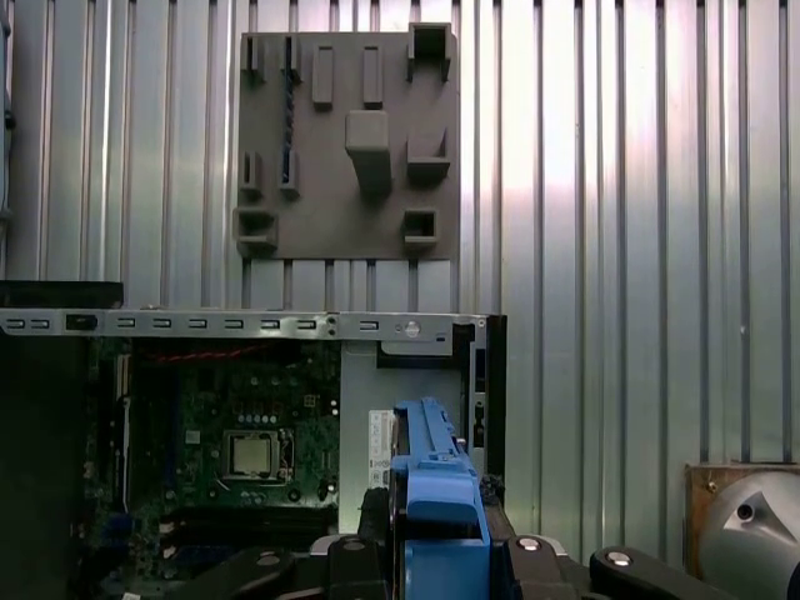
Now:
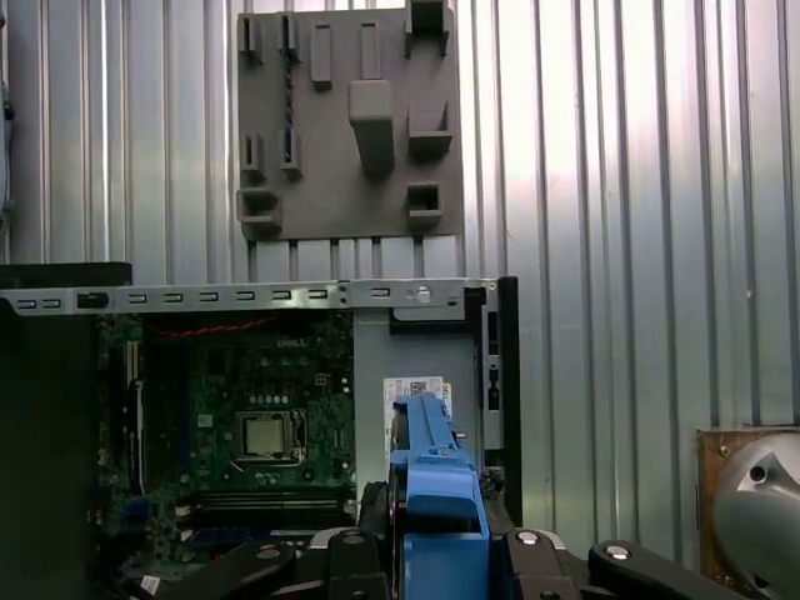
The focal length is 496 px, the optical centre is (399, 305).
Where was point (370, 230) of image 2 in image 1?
[365, 253]
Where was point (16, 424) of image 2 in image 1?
[1, 440]
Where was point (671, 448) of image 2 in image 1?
[659, 481]
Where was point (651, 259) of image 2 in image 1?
[646, 291]
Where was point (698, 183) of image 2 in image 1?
[695, 217]
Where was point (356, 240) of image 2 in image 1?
[352, 262]
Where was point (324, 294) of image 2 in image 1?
[313, 325]
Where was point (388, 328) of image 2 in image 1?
[375, 360]
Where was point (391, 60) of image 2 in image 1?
[393, 84]
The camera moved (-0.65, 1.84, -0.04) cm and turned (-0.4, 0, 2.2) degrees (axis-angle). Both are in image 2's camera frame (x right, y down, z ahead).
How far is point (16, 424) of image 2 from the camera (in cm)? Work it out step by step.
Same point in image 1: (1, 440)
Lens distortion: small
With the camera's turn undone = (1, 440) rotated by (0.4, 0, -2.2) degrees = (7, 451)
Disparity in y = 451 − 424 = 27 px
Pixels from centre = 451 − 305 = 146 px
Depth = (focal length × move down − pixels from centre × move ahead) ÷ disparity = (496 × 1.84 − 146 × (-0.04)) ÷ 27 = (912.64 − (-5.84)) ÷ 27 = 918.48 ÷ 27 = 34.0 cm
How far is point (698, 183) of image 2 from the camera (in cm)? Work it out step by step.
Same point in image 1: (695, 217)
Lens distortion: small
With the camera's turn undone = (695, 217) rotated by (0.4, 0, -2.2) degrees = (692, 202)
Disparity in y = 202 − 183 = 19 px
Pixels from centre = 202 − 305 = -103 px
Depth = (focal length × move down − pixels from centre × move ahead) ÷ disparity = (496 × 1.84 − (-103) × (-0.04)) ÷ 19 = (912.64 − 4.12) ÷ 19 = 908.52 ÷ 19 = 47.8 cm
